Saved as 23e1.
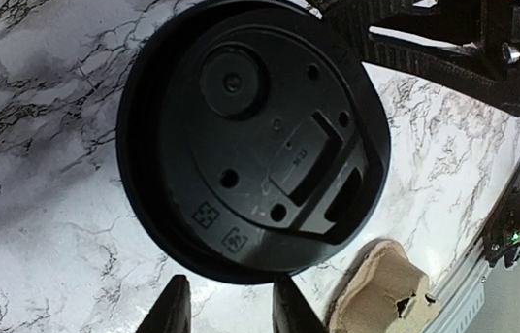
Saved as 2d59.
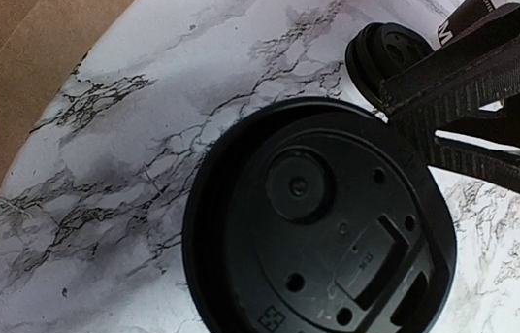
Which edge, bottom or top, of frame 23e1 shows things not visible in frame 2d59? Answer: bottom
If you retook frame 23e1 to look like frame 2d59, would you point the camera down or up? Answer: up
